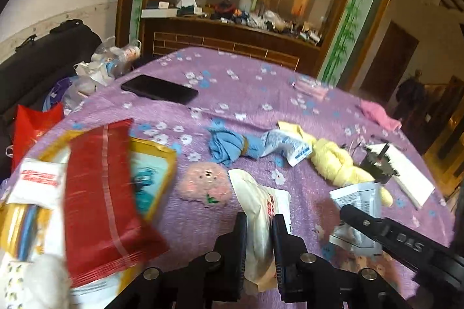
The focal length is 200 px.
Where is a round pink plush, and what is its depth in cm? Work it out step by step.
Pixel: (204, 184)
Opposite edges: (201, 202), (213, 162)
Apparent size = √((213 - 201)² + (202 - 162)²) = 42 px
True size ≈ 4.6 cm
Depth = focal length × true size / apparent size = 200 × 4.6 / 42 = 21.9 cm
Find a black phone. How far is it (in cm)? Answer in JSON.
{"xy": [160, 89], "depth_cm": 33.4}
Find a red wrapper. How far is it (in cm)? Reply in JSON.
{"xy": [104, 200], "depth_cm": 11.2}
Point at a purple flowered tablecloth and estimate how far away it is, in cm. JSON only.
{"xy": [248, 89], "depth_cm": 44.4}
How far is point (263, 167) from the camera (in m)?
0.273
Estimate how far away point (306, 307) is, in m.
0.155
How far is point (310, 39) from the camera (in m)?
0.978
